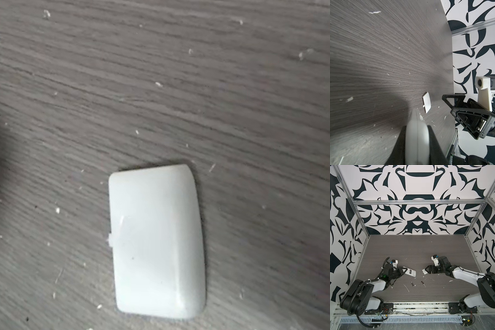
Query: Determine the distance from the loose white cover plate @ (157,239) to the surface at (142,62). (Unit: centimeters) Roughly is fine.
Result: They're about 6 cm apart.
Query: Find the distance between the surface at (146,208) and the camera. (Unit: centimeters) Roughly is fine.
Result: Around 16 cm.
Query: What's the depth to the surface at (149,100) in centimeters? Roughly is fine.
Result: Roughly 16 cm.
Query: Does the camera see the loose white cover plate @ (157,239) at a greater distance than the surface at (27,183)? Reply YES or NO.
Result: NO.
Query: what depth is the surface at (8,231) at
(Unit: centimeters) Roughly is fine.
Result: The surface at (8,231) sits about 20 cm away.
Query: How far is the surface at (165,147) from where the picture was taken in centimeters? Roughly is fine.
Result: The camera is 16 cm from the surface at (165,147).
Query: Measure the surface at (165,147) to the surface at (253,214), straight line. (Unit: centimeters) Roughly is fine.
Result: Straight line: 4 cm.
